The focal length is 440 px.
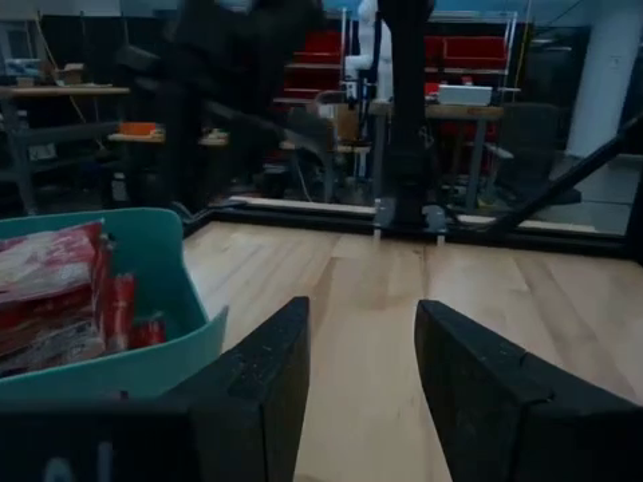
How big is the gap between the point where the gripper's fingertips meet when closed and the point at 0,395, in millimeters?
187

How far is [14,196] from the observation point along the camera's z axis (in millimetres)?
3565

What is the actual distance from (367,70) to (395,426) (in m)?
2.613

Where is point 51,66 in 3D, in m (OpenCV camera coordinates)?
(-2.224, -1.442, 3.601)

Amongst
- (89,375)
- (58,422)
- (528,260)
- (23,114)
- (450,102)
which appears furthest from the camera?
(23,114)

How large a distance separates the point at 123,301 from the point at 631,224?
28.74 inches

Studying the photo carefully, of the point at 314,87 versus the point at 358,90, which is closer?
the point at 358,90

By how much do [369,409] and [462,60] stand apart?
3646 mm

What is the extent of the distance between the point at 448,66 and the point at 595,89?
6.635 ft

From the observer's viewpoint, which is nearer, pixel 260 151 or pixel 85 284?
pixel 85 284

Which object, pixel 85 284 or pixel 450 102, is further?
pixel 450 102

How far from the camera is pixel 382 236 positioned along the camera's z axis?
0.756m

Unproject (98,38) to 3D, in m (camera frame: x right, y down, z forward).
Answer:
(-1.935, -1.763, 3.789)

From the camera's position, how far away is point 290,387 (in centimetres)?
7.6

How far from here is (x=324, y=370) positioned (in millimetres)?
399

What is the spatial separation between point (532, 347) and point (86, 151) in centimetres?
396.3

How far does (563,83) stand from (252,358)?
5.307 metres

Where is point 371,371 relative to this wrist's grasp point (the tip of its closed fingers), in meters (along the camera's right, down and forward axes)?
(0.034, 0.100, 0.289)

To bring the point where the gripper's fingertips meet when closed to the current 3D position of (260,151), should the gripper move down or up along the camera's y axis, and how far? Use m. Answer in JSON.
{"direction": "up", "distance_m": 0.087}

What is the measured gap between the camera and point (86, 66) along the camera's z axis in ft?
12.402

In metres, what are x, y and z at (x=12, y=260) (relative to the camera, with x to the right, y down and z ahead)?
(-0.221, 0.014, 0.313)

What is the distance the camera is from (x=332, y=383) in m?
0.380

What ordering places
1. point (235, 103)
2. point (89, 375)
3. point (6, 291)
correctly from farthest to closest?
point (235, 103), point (6, 291), point (89, 375)

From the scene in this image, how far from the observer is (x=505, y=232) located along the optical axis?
73.7 cm

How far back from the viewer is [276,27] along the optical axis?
1.051 feet

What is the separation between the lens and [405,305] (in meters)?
0.519

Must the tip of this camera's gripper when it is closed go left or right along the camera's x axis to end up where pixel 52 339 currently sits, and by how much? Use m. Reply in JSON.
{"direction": "left", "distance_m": 0.174}
